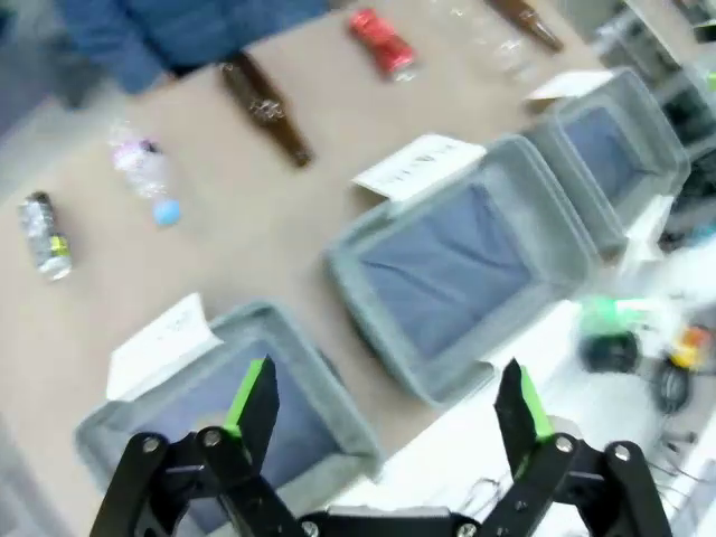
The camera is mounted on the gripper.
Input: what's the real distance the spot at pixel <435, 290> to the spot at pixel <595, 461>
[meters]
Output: 0.422
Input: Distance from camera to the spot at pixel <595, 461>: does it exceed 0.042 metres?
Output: yes
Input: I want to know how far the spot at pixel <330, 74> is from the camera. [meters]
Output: 0.546
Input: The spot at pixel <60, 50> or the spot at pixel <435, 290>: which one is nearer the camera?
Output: spot at pixel <435, 290>
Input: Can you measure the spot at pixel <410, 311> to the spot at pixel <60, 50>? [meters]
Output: 1.925
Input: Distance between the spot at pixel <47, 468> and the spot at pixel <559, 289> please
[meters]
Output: 0.738
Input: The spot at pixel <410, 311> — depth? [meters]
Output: 0.496
